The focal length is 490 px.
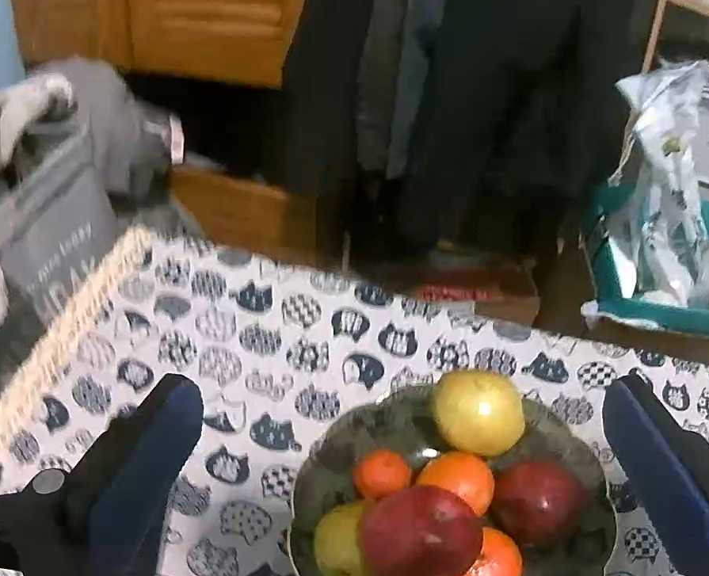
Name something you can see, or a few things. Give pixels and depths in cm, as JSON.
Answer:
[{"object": "darker red apple", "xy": [538, 498], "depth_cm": 31.3}, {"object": "yellow-green fruit", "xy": [478, 412], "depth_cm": 34.9}, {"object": "cat-print tablecloth", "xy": [277, 329], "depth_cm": 48.9}]

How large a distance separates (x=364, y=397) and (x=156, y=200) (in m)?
0.657

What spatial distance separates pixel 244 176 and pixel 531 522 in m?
0.810

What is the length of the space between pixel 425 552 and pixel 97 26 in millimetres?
953

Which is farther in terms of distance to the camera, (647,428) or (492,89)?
(492,89)

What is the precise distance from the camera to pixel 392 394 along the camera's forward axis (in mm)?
424

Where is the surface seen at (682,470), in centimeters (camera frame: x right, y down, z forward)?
(5.8, 3.5, 6.9)

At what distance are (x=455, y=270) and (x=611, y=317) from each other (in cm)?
37.2

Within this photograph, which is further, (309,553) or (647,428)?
(309,553)

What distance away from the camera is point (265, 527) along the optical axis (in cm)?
36.1

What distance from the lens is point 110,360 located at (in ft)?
1.455

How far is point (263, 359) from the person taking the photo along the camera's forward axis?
0.468 m

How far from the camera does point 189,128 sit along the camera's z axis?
37.57 inches

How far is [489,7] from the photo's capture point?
465 mm

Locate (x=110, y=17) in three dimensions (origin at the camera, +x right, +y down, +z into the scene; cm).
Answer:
(-45.9, -47.1, 70.4)

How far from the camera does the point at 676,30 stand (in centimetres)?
78.6

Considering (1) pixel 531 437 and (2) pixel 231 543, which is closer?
(2) pixel 231 543

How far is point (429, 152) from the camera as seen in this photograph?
0.585m
